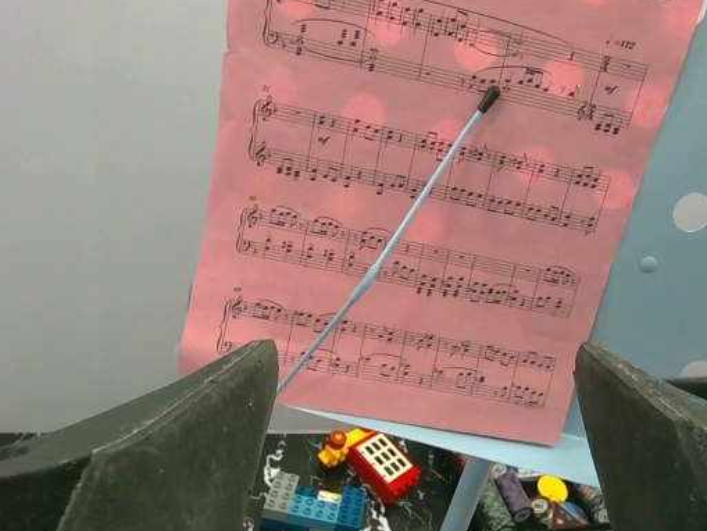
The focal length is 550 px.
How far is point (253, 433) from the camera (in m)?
0.129
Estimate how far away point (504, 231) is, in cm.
27.7
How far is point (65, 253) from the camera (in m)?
0.650
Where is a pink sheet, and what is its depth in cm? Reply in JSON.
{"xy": [364, 56], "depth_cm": 25.1}
